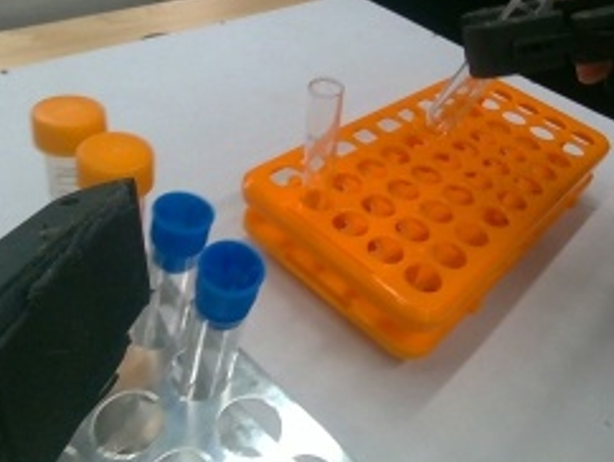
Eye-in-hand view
(1) To place the blue-capped tube at pixel (232, 262) at the orange rack at pixel (437, 206), which direction across the image would it travel, left or right?
Solution: Right
(2) Does the blue-capped tube at pixel (232, 262) lie farther from the camera than the orange rack at pixel (437, 206), or closer to it?
Solution: Closer
(3) Does the blue-capped tube at pixel (232, 262) measure more than 0.029 meters in width?
Solution: No
